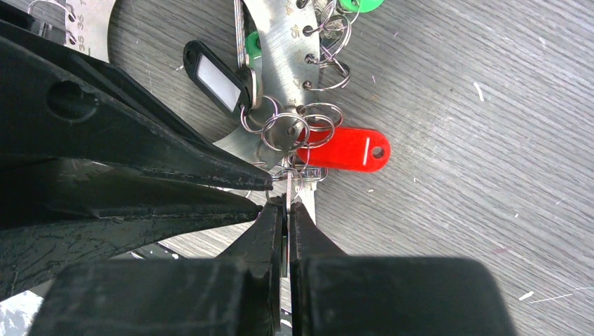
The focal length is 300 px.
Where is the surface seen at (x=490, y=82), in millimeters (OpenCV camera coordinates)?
(91, -41, 138)

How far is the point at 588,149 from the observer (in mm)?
141

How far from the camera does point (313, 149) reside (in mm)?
155

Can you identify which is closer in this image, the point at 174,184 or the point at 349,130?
the point at 174,184

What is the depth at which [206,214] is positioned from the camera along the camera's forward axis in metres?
0.104

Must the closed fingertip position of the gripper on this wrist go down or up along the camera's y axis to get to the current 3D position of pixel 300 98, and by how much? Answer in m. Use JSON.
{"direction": "up", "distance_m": 0.053}

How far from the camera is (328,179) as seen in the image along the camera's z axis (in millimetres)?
169

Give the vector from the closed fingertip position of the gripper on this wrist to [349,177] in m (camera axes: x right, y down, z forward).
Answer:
(0.034, -0.015, 0.017)

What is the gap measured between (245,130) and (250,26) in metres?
0.050

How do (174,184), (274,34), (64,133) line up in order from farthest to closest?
(274,34) > (174,184) > (64,133)

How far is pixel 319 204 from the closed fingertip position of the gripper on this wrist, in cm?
3.2

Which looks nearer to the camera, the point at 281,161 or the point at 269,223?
the point at 269,223

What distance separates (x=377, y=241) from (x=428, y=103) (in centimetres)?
8.2

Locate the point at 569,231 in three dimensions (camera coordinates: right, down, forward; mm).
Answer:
(144, 31, 156)

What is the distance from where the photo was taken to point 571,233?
0.157 meters

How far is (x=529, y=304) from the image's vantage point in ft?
0.576

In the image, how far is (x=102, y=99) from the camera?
0.221ft

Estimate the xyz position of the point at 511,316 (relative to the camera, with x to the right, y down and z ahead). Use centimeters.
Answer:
(13.1, 8.7, 18.0)

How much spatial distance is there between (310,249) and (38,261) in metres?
0.066

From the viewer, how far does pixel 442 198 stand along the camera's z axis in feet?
0.530

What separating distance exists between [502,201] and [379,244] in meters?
0.068

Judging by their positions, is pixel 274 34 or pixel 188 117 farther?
pixel 188 117

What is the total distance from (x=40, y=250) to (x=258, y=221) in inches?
2.47

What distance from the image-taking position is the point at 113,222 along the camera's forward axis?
7.9cm

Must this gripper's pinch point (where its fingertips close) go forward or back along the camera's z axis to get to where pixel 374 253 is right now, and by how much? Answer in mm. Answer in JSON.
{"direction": "forward", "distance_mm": 31}

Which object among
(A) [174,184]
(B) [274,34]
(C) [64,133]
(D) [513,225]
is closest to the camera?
(C) [64,133]

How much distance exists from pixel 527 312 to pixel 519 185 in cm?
8.4
